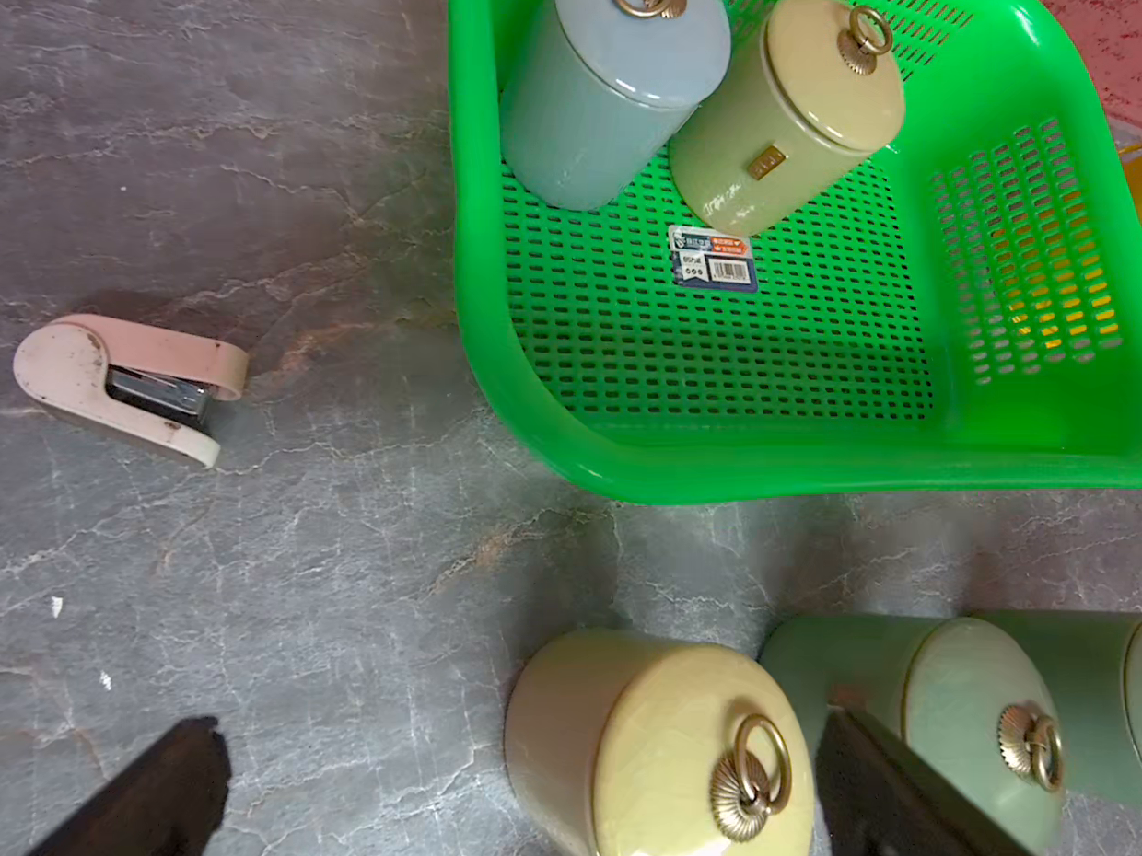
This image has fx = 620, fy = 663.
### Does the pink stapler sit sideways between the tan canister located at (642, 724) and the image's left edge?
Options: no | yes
yes

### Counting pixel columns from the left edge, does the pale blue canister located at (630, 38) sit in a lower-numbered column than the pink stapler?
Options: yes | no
no

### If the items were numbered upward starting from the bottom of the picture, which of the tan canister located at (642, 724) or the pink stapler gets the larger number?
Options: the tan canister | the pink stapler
the pink stapler

